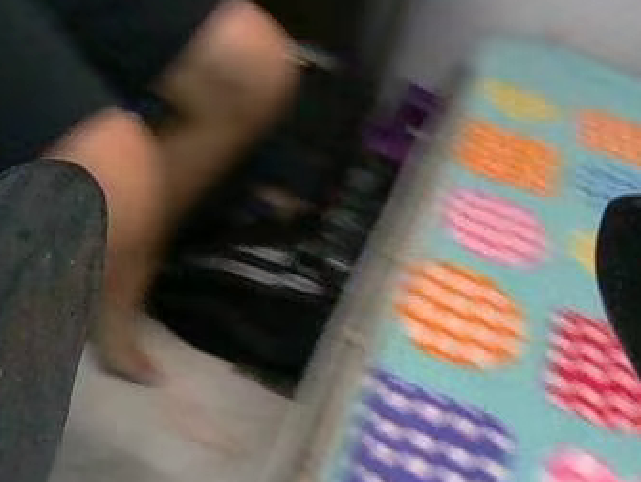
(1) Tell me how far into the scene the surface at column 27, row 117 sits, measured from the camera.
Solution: That's 57.1 cm.
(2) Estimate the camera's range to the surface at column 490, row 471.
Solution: It's 57.6 cm away.
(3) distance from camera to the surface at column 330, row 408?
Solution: The surface at column 330, row 408 sits about 60.9 cm away.
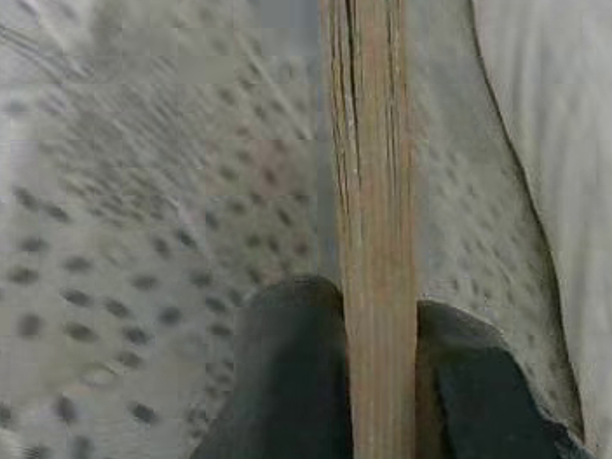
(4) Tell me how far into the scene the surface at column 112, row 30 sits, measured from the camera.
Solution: That's 29.6 cm.
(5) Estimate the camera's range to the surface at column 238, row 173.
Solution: It's 29.9 cm away.
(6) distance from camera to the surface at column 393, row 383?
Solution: The surface at column 393, row 383 sits about 7.3 cm away.
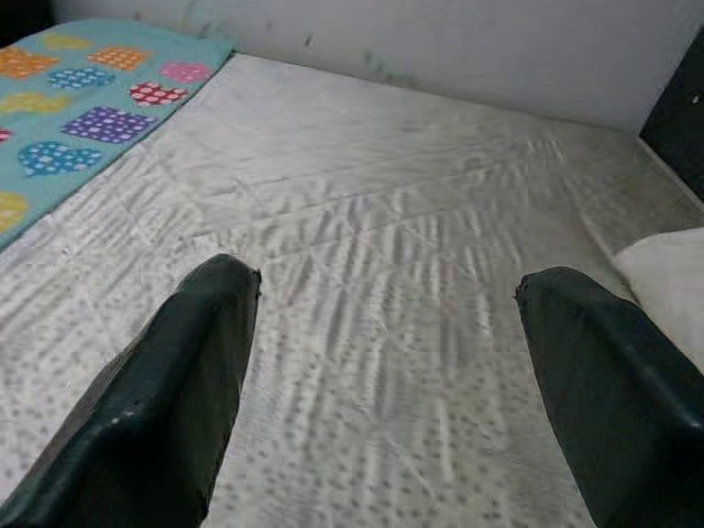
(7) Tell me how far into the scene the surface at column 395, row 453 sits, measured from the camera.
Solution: That's 45.2 cm.
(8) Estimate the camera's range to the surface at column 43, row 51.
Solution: It's 106.4 cm away.
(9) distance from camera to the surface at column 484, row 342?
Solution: The surface at column 484, row 342 sits about 58.9 cm away.
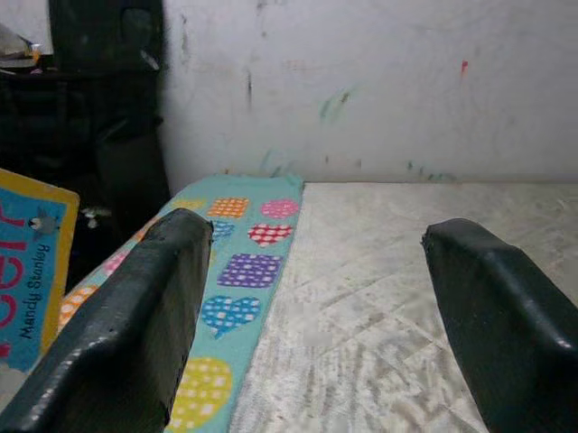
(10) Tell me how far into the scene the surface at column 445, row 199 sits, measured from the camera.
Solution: That's 114.5 cm.
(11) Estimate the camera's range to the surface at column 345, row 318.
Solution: It's 69.5 cm away.
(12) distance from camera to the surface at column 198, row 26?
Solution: The surface at column 198, row 26 sits about 124.4 cm away.
